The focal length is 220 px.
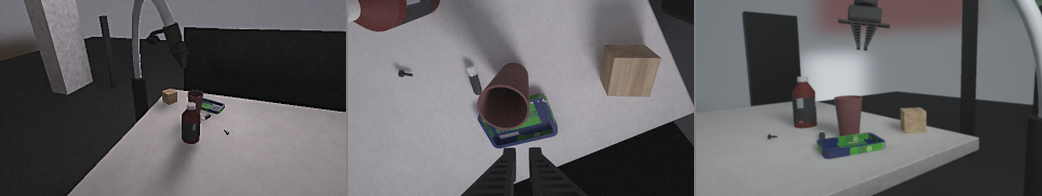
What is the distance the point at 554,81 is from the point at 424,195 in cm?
45.3

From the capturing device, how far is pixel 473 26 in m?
0.32

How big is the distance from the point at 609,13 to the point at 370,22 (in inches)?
10.85

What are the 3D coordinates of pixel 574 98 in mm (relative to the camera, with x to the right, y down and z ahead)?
(88, 0, 358)

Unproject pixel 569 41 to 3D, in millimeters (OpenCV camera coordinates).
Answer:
(70, -81, 311)

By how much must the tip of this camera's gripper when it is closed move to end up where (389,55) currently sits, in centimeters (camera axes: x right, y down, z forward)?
(-21.6, -11.1, 20.5)

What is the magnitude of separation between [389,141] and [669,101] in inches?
21.08

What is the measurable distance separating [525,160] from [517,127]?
0.282 ft

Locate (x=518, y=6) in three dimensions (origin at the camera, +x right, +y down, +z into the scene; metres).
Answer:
(-0.003, -0.124, 0.295)

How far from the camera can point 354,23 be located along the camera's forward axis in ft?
1.10

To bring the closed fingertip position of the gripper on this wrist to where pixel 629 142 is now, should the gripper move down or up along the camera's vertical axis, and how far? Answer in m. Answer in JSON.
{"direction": "down", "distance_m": 0.113}

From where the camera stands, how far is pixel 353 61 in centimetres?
37.0

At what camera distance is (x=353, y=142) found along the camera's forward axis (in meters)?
0.48

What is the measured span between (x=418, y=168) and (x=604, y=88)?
43.6 centimetres

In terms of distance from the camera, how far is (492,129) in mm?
408

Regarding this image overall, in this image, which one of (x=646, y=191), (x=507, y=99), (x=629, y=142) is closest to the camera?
(x=507, y=99)

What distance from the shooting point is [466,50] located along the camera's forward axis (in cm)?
33.6

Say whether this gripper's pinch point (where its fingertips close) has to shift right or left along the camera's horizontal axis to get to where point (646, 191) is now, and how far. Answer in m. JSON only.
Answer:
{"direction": "right", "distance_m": 0.344}

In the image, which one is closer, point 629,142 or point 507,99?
point 507,99

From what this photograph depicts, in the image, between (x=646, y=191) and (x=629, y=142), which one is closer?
(x=646, y=191)

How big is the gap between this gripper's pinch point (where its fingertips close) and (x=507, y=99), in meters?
0.19

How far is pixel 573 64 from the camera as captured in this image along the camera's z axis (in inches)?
12.92

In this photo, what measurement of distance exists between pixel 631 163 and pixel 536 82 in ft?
1.71

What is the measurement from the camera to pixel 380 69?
0.37 metres

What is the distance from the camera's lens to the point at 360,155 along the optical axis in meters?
0.50

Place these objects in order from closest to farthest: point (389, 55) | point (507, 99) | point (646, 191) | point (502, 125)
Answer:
point (502, 125)
point (507, 99)
point (389, 55)
point (646, 191)

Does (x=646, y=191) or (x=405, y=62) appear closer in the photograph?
(x=405, y=62)
